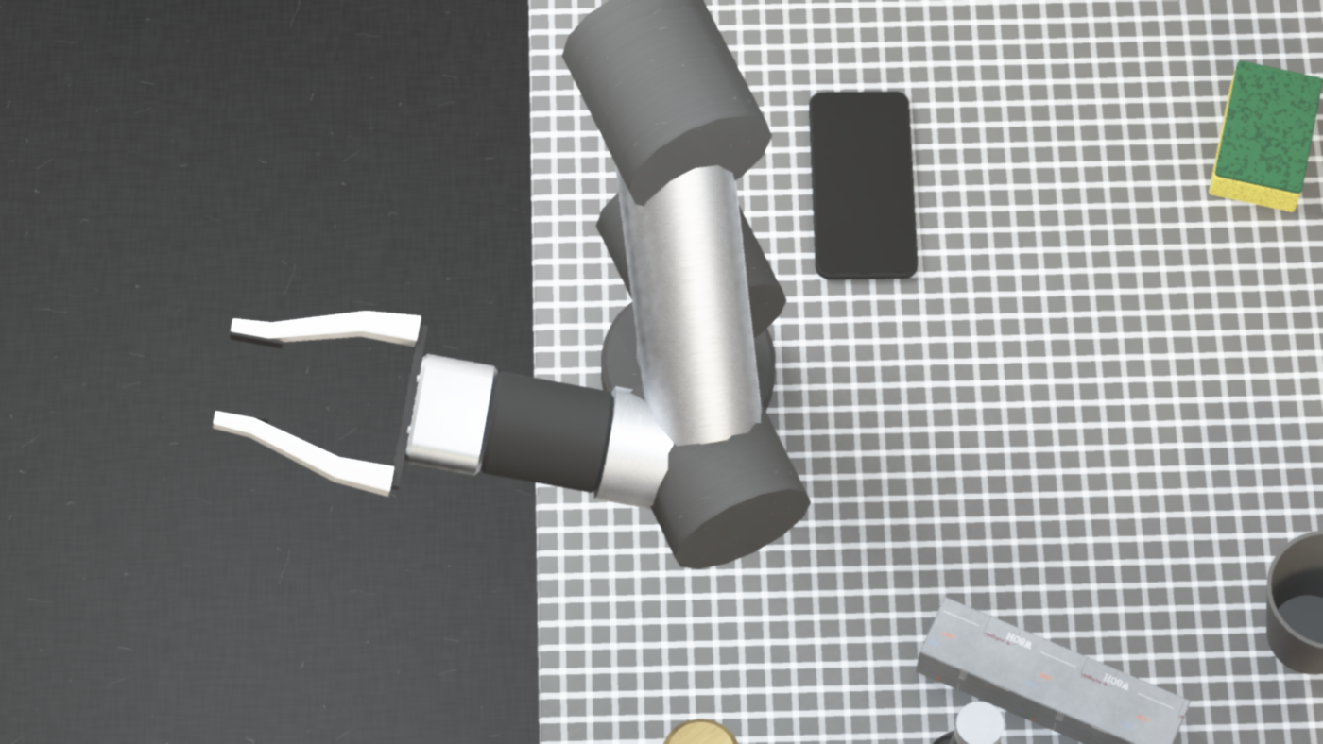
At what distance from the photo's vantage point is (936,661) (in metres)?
2.447

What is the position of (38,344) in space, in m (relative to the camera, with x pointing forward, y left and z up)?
(3.352, 0.595, 0.027)

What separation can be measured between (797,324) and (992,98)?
24.6 cm

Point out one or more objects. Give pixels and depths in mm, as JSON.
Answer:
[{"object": "phone", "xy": [863, 185], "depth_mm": 2640}]

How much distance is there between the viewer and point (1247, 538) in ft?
8.291

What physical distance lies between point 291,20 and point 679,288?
139.3cm

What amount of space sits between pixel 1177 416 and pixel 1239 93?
0.261 metres

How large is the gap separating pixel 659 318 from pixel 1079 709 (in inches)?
17.64

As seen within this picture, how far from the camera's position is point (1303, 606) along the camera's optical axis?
98.44 inches

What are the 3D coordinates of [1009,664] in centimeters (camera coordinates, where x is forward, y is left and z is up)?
(244.2, -24.2, -20.3)

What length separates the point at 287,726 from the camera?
3187 millimetres

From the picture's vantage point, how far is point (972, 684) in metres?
2.453

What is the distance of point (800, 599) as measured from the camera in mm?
2505

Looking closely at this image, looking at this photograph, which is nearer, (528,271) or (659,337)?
(659,337)

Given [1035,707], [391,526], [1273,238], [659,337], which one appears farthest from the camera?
[391,526]

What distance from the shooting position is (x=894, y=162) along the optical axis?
2.649m

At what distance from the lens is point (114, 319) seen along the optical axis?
11.034 ft

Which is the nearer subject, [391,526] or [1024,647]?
[1024,647]
